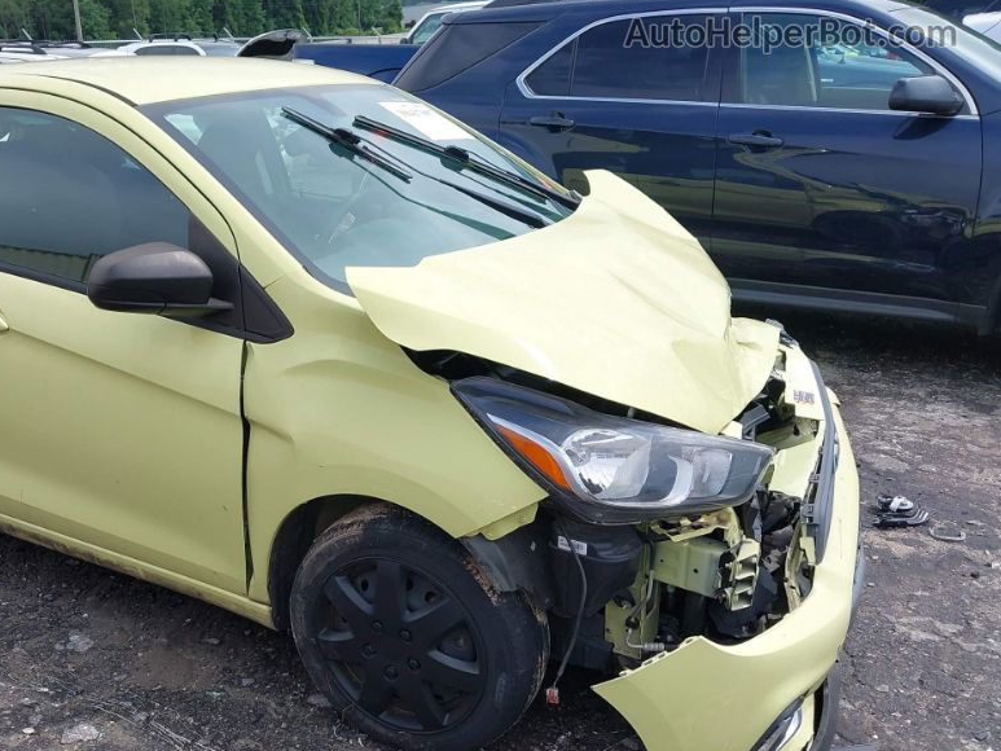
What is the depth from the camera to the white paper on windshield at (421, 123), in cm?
380.7
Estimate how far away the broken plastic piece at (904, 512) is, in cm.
414.8
